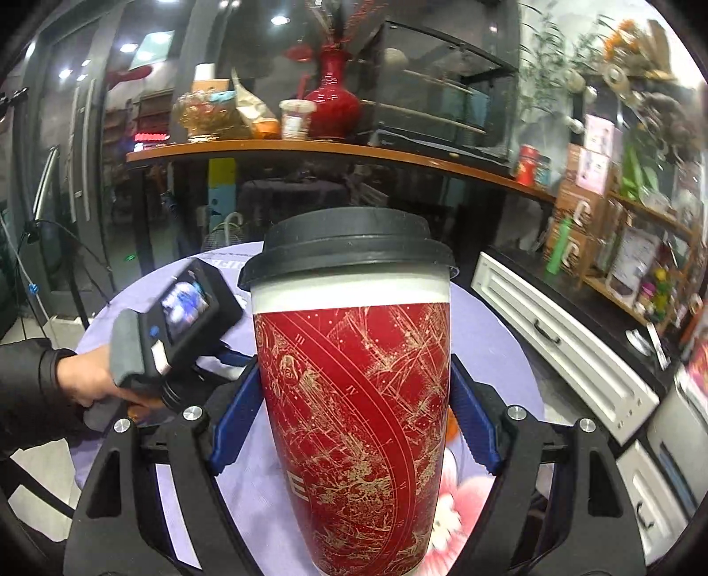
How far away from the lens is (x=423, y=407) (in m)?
0.08

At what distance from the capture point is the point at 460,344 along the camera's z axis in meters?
0.41

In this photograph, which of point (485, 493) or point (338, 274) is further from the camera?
point (485, 493)

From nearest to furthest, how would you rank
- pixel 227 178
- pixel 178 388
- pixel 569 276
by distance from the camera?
pixel 178 388 < pixel 569 276 < pixel 227 178

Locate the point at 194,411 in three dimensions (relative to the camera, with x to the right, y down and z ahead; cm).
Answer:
(-5.2, 4.0, 7.0)

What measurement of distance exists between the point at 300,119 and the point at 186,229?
715 millimetres

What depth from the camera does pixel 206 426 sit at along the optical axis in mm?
68

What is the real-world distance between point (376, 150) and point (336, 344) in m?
0.73

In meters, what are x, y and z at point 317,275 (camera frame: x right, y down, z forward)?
(-0.011, -0.003, 0.080)

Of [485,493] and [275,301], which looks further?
[485,493]

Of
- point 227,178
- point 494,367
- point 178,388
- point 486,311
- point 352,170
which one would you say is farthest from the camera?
point 352,170

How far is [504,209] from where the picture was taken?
1268 millimetres

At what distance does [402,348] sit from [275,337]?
4.1 cm

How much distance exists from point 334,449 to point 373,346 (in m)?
0.04

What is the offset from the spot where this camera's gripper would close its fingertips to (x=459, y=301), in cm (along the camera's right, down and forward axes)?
(21.9, -0.5, 41.7)

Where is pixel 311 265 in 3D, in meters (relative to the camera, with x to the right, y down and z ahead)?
(-0.013, -0.006, 0.078)

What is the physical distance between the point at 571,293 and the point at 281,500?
2.705 feet

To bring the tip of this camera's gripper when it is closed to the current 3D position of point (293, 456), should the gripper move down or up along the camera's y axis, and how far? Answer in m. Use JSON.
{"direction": "down", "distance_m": 0.025}

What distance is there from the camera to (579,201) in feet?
2.24

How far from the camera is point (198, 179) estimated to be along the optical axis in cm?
100.3

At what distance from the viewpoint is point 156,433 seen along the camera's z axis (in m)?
0.06

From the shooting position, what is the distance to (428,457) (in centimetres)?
8.5

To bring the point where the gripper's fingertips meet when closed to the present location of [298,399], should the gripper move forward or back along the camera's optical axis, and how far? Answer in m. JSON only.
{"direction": "back", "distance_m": 0.048}

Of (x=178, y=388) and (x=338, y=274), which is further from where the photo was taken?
(x=178, y=388)

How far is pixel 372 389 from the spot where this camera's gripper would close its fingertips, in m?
0.05

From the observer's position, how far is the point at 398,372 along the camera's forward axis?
3.17 inches

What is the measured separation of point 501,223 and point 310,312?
1.50m
